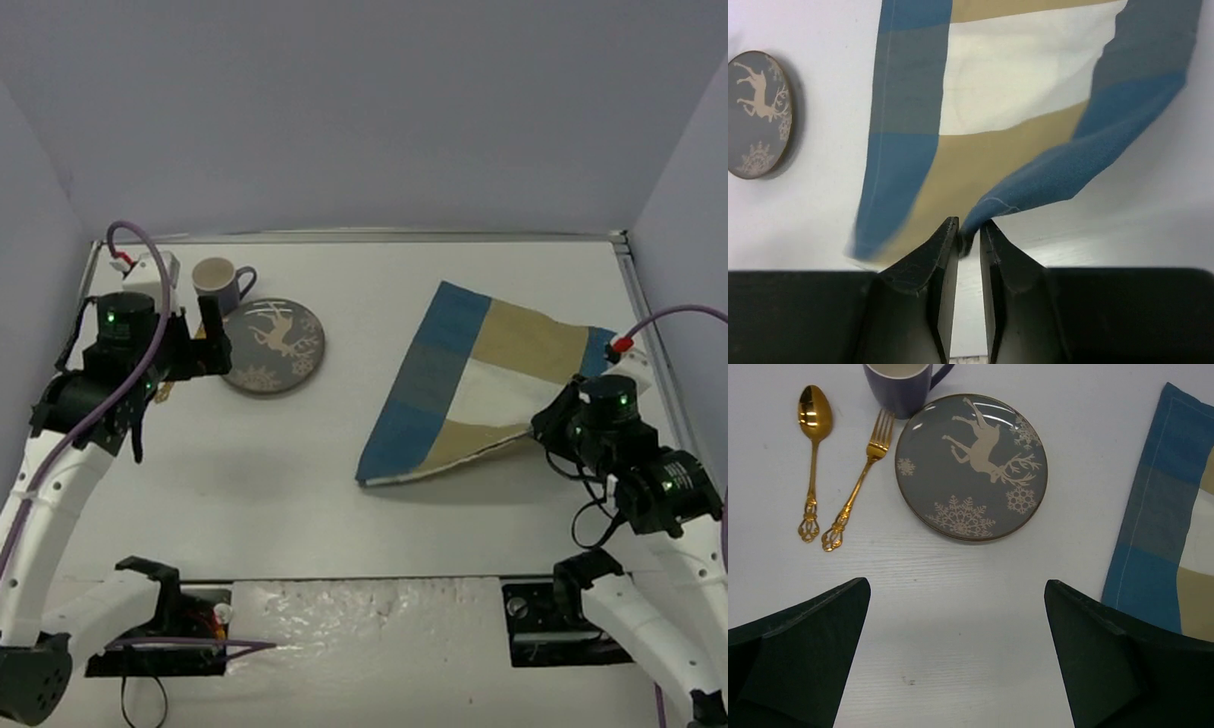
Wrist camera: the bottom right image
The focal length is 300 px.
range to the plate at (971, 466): 0.420 metres.
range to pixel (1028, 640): 0.402 metres.
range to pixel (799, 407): 0.378 metres.
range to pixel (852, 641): 0.129 metres.
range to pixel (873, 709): 0.361 metres.
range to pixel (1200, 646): 0.063 metres.
